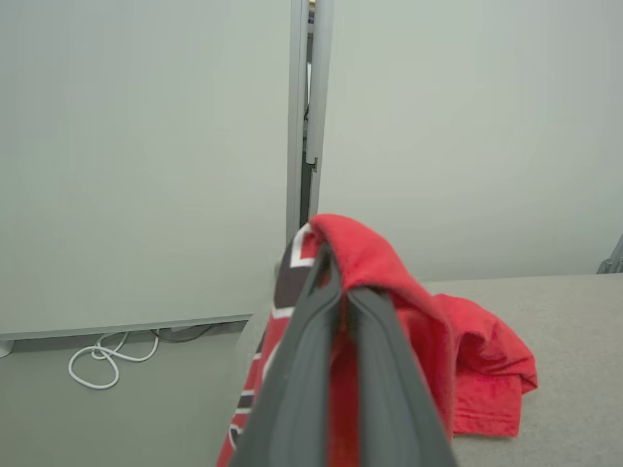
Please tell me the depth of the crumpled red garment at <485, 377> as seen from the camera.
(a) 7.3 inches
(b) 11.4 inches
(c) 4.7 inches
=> (b)
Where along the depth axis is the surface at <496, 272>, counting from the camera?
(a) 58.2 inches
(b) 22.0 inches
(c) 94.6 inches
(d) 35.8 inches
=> (d)
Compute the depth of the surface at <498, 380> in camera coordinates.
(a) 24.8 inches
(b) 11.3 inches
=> (b)
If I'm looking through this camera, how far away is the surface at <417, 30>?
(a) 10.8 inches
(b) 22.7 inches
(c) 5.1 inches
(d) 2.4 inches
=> (b)
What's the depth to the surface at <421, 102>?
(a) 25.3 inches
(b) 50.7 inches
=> (a)
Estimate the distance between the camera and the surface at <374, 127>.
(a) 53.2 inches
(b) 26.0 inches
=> (b)
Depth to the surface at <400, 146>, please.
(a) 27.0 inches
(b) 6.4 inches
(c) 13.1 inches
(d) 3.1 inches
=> (a)
